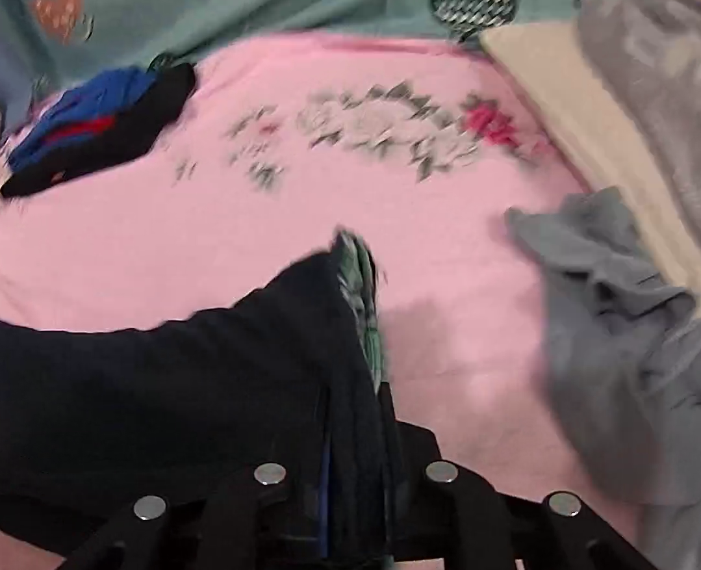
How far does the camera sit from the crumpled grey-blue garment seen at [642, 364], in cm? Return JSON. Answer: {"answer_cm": 17.9}
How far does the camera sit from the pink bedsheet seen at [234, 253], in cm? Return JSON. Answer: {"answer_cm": 30.6}
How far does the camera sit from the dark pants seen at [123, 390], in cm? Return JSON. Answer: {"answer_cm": 20.8}
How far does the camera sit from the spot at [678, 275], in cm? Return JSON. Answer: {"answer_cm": 20.9}
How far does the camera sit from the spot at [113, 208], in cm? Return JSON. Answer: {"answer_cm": 37.1}
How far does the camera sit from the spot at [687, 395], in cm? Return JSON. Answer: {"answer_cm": 15.7}
